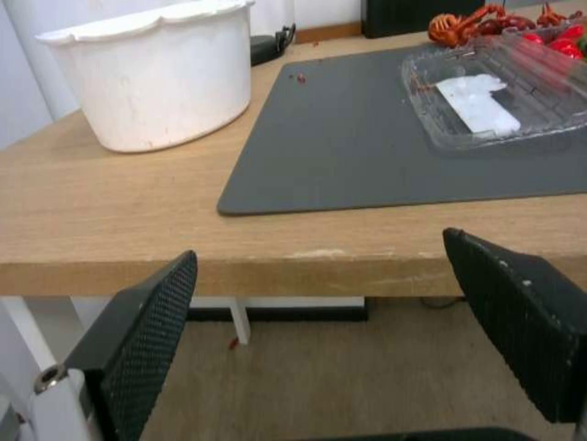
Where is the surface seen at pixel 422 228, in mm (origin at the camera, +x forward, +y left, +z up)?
(165, -72, -2)

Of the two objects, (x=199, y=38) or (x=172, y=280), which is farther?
(x=199, y=38)

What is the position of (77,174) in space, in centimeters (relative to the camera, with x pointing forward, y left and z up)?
(29.3, 21.5, 3.6)

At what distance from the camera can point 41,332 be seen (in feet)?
1.07

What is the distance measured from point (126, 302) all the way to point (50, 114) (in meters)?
1.08

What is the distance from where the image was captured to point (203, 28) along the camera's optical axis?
0.27m

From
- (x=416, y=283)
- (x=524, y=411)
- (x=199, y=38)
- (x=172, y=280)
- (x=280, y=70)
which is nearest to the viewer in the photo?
(x=172, y=280)

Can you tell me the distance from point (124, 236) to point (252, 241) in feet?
0.31

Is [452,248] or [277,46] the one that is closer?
[452,248]

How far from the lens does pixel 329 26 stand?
67.4 cm

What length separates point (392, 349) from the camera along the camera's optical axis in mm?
1004

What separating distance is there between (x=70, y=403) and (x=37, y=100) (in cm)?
108.0

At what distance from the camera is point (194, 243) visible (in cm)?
18.5

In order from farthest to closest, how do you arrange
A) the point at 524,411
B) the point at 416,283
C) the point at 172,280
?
the point at 524,411, the point at 416,283, the point at 172,280

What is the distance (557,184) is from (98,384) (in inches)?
9.22

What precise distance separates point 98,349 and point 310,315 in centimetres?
108.9

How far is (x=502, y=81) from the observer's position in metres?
0.29

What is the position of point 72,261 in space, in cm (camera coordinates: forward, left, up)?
(18.9, 14.1, -1.9)

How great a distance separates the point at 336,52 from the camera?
0.55m

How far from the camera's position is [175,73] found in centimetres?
27.4

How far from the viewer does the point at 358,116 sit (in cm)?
29.6

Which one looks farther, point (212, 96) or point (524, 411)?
point (524, 411)

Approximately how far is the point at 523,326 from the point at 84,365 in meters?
0.11
